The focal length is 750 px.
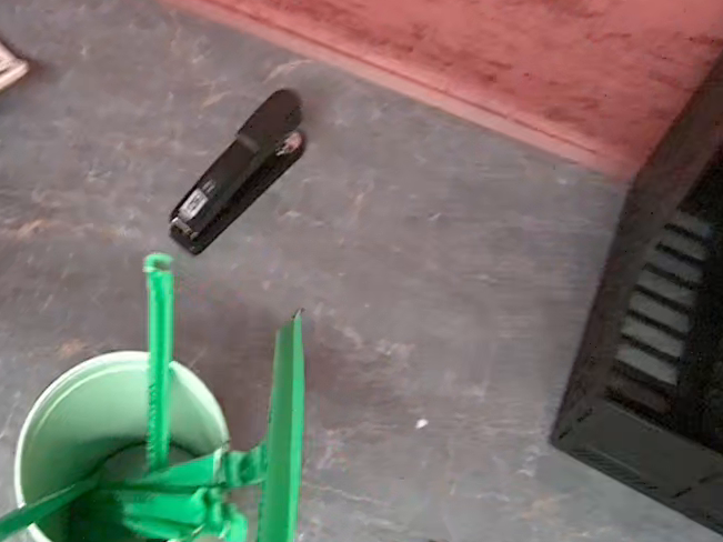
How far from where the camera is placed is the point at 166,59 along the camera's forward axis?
70.1 centimetres

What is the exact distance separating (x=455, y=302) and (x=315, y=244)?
0.123 meters

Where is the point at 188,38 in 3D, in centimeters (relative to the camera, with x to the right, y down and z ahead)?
(-17.5, -21.5, 71.8)

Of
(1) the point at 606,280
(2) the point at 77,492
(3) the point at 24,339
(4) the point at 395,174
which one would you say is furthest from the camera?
(4) the point at 395,174

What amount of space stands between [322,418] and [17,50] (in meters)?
0.441

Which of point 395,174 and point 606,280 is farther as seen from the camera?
point 395,174

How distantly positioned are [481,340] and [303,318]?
141mm

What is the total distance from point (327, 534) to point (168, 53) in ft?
1.448

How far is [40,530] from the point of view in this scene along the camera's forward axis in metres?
0.364

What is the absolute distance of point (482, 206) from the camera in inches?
26.50

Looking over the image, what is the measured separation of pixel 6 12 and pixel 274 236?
0.358m

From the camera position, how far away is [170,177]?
0.639 meters

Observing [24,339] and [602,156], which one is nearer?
[24,339]

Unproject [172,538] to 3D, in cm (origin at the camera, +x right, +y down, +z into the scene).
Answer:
(-8.6, 11.0, 32.7)

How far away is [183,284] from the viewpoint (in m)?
0.592

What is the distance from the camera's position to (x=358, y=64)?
0.735 metres

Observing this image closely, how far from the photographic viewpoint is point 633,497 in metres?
0.570

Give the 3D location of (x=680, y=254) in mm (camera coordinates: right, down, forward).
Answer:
(264, -14, 675)

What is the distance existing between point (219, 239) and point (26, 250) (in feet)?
0.521

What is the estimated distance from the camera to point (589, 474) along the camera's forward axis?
57.3 cm

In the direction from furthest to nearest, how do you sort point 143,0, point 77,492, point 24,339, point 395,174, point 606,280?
1. point 143,0
2. point 395,174
3. point 606,280
4. point 24,339
5. point 77,492

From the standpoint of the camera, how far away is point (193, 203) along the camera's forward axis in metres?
0.586

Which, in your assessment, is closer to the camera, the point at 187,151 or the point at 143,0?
the point at 187,151
